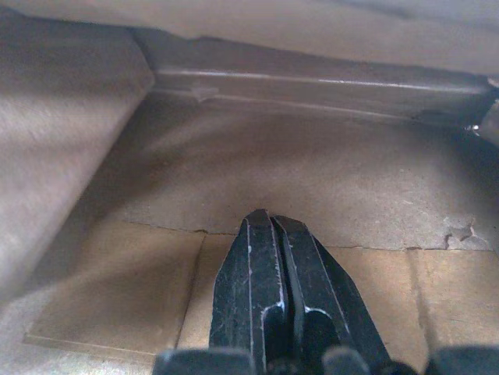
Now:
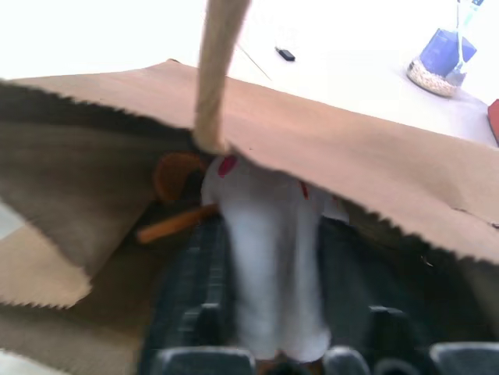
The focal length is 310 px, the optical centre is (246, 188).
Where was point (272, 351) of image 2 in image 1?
out of view
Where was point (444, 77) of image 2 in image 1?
out of view
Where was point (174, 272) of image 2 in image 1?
on the gripper
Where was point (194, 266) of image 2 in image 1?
on the gripper
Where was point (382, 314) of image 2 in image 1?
on the gripper
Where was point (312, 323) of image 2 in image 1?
out of view
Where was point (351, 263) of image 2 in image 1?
on the gripper
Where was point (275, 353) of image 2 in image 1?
out of view
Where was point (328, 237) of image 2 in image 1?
on the gripper
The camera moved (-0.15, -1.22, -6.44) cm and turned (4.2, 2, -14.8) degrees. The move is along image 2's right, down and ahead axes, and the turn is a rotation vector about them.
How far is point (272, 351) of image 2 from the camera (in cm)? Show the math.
In image 1: out of view, so can't triangulate
Depth by eye ≈ 8.0 cm
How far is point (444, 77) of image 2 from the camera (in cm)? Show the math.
In image 1: out of view, so can't triangulate
Depth by eye ≈ 44.9 cm
